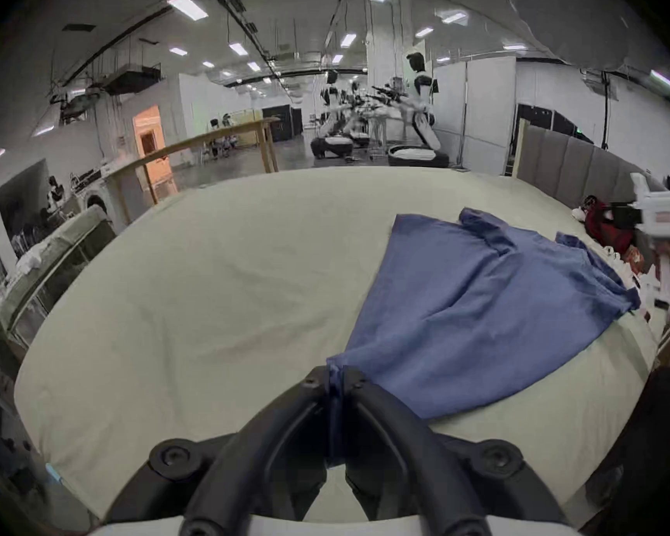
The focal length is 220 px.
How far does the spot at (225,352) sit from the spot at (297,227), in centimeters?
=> 30.2cm.
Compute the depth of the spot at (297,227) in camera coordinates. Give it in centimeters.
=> 45.8cm.
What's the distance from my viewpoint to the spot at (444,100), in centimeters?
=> 272.2cm.
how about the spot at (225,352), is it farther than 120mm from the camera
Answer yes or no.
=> Yes.
